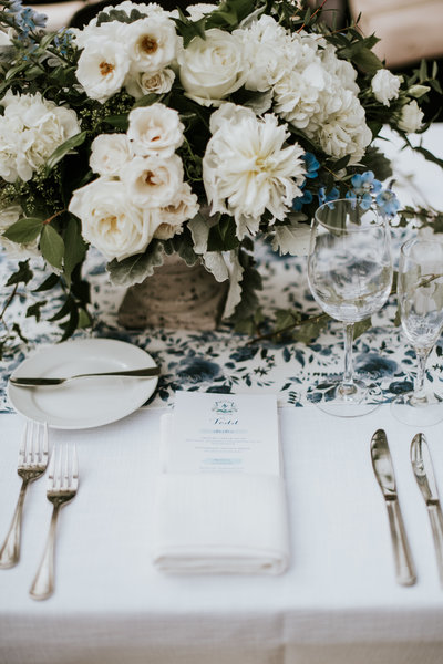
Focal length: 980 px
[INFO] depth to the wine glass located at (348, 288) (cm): 98.9
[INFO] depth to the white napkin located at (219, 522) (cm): 86.5
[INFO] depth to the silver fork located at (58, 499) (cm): 92.5
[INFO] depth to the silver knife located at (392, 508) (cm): 90.7
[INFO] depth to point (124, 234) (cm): 92.5
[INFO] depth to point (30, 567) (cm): 86.8
